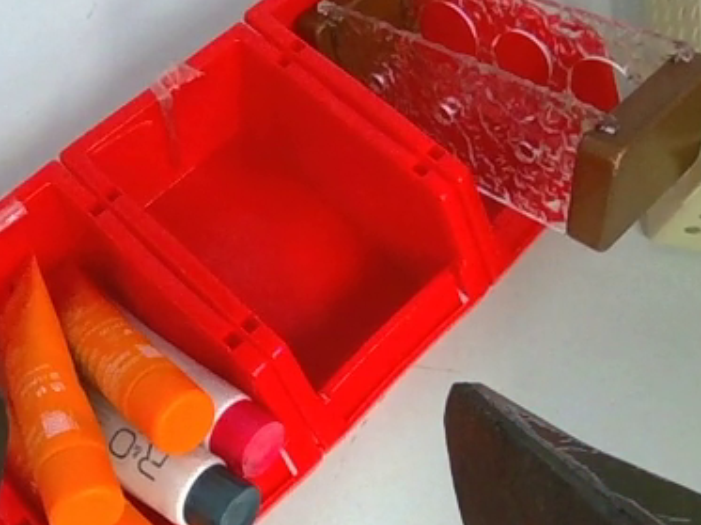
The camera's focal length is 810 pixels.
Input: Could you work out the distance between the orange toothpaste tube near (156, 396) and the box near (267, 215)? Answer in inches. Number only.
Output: 6.4
